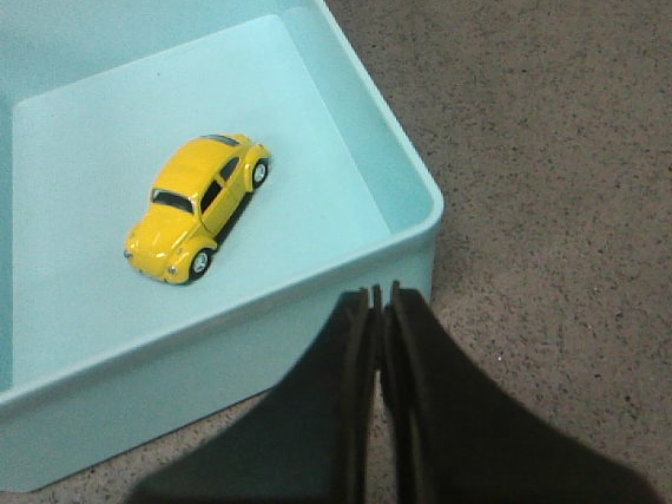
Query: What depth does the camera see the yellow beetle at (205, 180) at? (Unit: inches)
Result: 13.0 inches.
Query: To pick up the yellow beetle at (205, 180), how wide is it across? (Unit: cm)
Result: 4.6 centimeters.
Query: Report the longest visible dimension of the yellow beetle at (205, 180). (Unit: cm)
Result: 9.8 centimeters.
